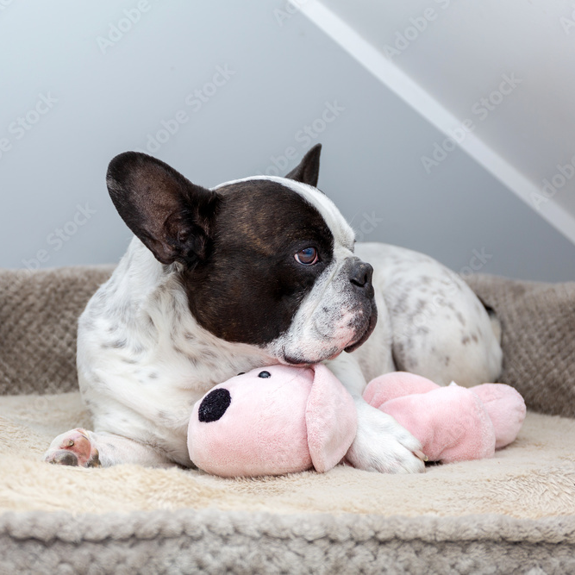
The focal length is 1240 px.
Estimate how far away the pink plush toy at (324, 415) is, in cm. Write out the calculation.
Edges: (188, 420), (524, 420)
Real size ≈ 29.4 cm
Size in pixels = 524 − 188 = 336 px
Distance = focal length × real size ÷ size in pixels = 1240 × 29.4 ÷ 336 = 108.5 cm
